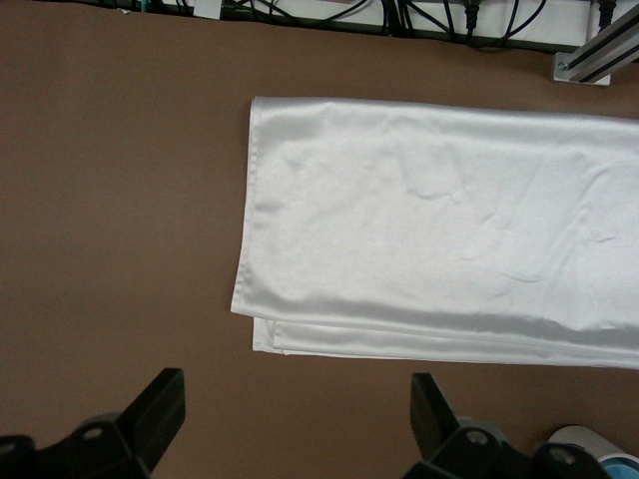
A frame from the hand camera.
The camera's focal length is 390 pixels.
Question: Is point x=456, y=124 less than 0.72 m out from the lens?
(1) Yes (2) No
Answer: 1

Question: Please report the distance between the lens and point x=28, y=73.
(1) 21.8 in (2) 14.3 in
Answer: 1

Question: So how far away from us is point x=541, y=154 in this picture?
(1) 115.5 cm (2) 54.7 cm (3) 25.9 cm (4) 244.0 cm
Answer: 2

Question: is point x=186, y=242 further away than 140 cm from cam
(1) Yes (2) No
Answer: 2

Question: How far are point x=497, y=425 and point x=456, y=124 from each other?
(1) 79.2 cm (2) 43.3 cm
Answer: 2

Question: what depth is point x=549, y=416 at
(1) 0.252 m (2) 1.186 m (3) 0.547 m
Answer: 3

